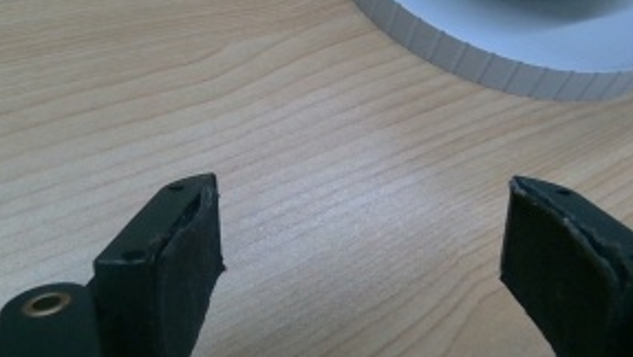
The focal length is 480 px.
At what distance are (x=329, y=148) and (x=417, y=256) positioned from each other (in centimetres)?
4.5

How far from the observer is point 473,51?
177mm

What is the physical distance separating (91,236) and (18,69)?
6.9 cm

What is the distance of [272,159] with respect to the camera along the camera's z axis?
0.502 ft

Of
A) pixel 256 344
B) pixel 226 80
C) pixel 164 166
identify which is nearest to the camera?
pixel 256 344

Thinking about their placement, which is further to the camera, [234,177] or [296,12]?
[296,12]

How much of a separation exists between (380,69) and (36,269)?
0.130 meters

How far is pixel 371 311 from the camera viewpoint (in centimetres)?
13.1

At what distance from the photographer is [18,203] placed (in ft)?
0.438

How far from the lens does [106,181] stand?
14.1 centimetres

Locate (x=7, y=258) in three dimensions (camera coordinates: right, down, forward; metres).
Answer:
(-0.081, 0.021, 0.125)

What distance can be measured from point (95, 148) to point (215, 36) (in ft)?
0.202

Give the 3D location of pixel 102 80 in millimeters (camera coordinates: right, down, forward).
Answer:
(-72, -33, 160)

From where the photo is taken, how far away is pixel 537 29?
18.8 cm

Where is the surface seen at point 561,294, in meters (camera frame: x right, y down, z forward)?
(0.042, 0.020, 0.082)

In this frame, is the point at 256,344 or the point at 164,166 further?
the point at 164,166

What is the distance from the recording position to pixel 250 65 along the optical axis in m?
0.173

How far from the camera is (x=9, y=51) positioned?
16.1cm

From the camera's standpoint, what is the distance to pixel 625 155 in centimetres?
17.6

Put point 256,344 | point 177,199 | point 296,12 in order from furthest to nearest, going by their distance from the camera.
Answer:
1. point 296,12
2. point 256,344
3. point 177,199

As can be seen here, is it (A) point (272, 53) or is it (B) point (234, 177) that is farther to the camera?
(A) point (272, 53)
